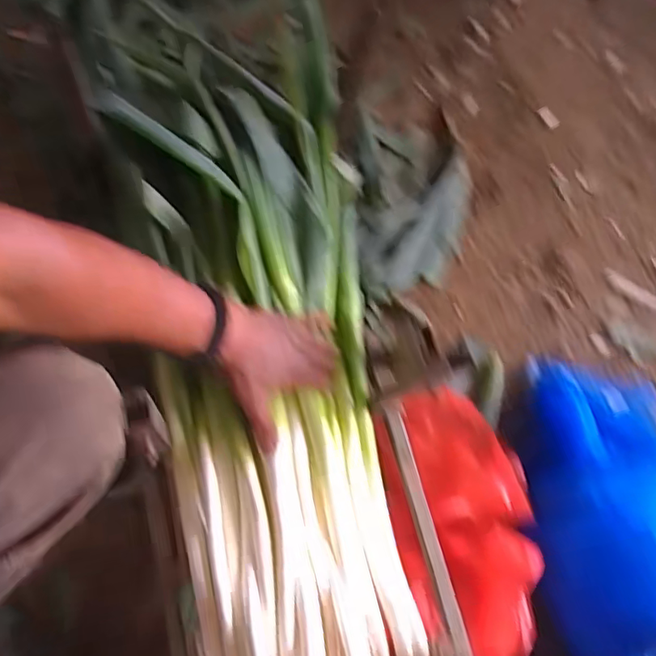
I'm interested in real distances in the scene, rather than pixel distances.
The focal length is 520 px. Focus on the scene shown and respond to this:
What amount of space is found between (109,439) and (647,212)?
107.5 centimetres

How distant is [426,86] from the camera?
1.09 meters

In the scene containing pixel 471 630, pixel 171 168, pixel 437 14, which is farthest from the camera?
pixel 437 14

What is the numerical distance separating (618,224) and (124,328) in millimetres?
986

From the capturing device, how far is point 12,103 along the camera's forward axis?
0.84 meters

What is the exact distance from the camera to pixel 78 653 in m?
0.64

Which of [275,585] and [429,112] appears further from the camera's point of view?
[429,112]

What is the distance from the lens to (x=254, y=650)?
20.43 inches

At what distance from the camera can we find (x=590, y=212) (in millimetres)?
1076

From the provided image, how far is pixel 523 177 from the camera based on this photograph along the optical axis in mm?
1085

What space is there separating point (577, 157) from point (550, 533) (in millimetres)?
720

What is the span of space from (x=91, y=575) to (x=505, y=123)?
3.621ft

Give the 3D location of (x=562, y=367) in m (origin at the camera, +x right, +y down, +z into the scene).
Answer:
(0.372, 0.065, 0.904)

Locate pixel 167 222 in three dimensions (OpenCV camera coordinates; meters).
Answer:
(-0.178, -0.117, 0.562)

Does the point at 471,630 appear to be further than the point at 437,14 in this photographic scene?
No

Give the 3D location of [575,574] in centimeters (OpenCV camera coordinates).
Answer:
(38.5, 39.2, 88.3)

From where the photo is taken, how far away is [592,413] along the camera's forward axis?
0.89 metres

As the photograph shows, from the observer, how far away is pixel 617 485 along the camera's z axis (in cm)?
83.5

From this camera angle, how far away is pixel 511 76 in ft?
3.88

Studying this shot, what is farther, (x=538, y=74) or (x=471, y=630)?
(x=538, y=74)

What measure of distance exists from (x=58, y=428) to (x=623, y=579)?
856 mm

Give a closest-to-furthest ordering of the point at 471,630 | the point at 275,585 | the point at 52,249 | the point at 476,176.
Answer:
the point at 52,249, the point at 275,585, the point at 471,630, the point at 476,176

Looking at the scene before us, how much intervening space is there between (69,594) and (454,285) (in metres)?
0.76
